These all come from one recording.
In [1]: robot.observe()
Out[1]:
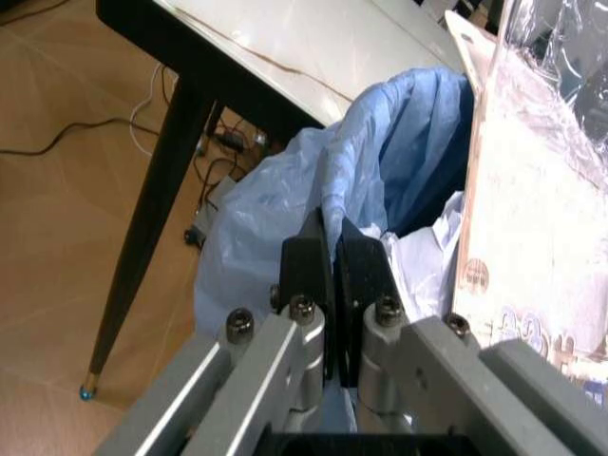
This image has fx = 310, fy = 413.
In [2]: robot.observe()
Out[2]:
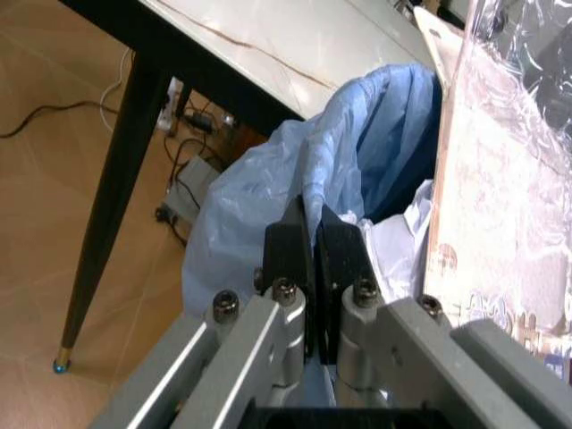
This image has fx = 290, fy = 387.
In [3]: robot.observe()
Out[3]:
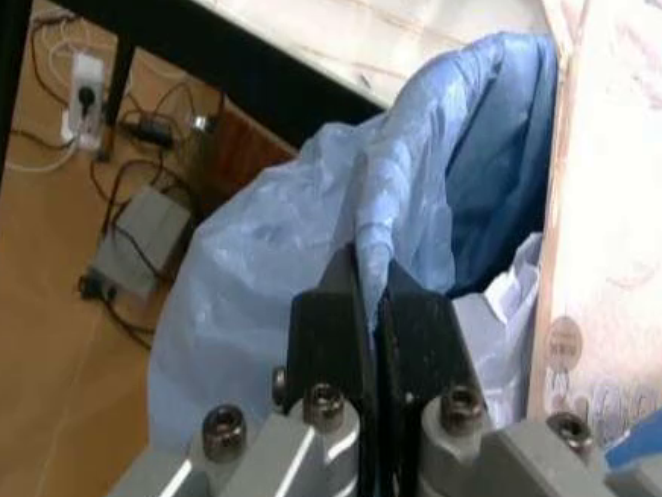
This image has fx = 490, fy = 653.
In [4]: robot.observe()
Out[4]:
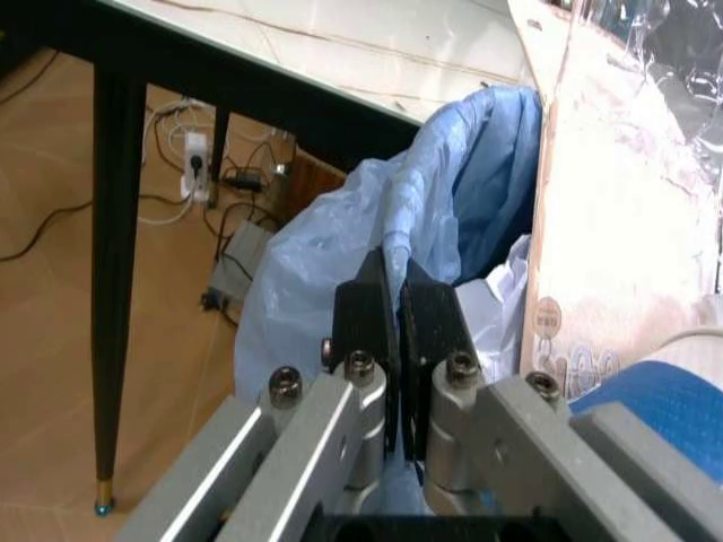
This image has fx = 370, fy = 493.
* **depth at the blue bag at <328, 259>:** 5.6 inches
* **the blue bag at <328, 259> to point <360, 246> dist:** 0.5 inches
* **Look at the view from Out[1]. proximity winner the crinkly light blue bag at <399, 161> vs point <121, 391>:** the crinkly light blue bag at <399, 161>
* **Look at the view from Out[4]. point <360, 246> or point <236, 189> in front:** point <360, 246>
